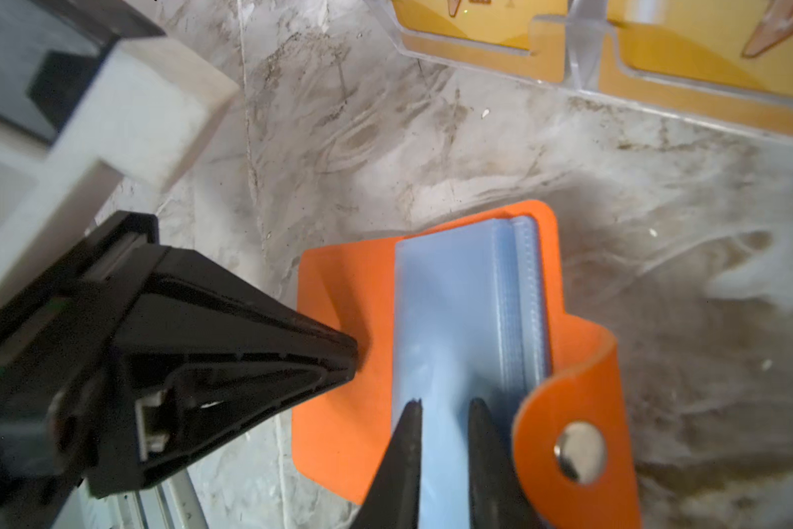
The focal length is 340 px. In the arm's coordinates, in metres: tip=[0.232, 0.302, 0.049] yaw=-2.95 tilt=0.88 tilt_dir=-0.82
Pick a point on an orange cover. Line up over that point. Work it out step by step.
Orange cover: at (347, 274)
Going straight down, the gripper lands at: (454, 413)
Gap right in the picture ≈ -0.069 m
Gap up in the picture ≈ 0.045 m
Picture right, in the arm's axes = (cos(yaw), sin(yaw)) = (cos(-2.95), sin(-2.95)) = (-0.982, -0.190)
Picture up, in the arm's axes = (-sin(yaw), cos(yaw)) = (0.190, -0.982)
Move = gap right · picture right + gap up · picture up = -0.069 · (-0.982, -0.190) + 0.045 · (0.190, -0.982) = (0.076, -0.031) m
Goal = tip + move = (0.232, 0.302) + (0.076, -0.031) = (0.308, 0.271) m
Distance to move = √(0.076² + (-0.031)²) = 0.082 m
Already lined up (within 0.02 m)? 0.082 ≥ 0.02, so no
